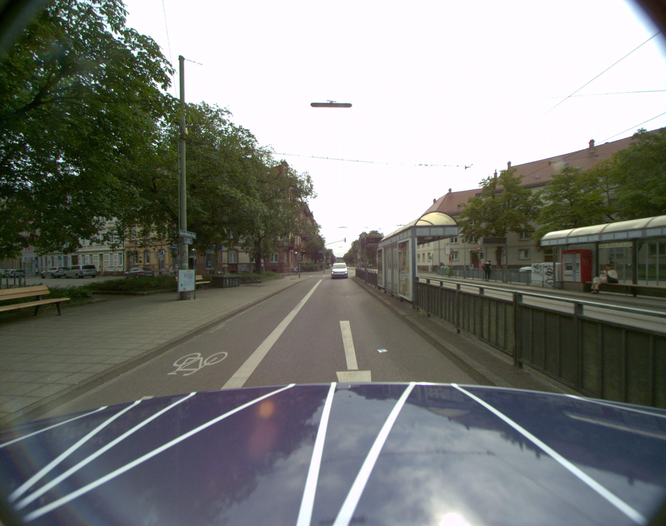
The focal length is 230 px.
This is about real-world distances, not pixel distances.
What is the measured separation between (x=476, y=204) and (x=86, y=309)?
138 feet

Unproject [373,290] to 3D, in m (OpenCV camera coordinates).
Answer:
(2.20, 1.36, 13.10)

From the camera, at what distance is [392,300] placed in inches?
366

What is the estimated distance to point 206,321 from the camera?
694 cm

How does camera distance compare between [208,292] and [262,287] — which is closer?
[208,292]

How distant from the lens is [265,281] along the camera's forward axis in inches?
766

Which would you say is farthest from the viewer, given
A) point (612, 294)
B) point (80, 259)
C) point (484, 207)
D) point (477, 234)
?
point (80, 259)

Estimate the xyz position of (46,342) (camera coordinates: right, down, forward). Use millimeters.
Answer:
(-6062, 1613, 4921)

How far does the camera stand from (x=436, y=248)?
4265 centimetres

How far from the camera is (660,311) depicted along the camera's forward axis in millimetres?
7047

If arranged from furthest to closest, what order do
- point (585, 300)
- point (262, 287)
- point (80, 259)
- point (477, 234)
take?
1. point (80, 259)
2. point (477, 234)
3. point (262, 287)
4. point (585, 300)

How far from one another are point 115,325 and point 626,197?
99.1 ft

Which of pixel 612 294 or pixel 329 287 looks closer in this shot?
pixel 612 294

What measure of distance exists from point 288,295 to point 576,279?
47.0ft

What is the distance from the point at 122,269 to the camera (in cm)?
3696

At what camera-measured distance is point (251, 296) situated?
1204 centimetres

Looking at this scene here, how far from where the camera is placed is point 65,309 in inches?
293

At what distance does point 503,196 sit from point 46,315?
42119 mm

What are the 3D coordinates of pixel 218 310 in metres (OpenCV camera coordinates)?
(-4.17, 1.61, 8.42)

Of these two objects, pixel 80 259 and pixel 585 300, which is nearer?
pixel 585 300

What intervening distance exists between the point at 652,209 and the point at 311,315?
2649 cm

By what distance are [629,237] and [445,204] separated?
1525 inches

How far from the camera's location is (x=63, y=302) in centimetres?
765
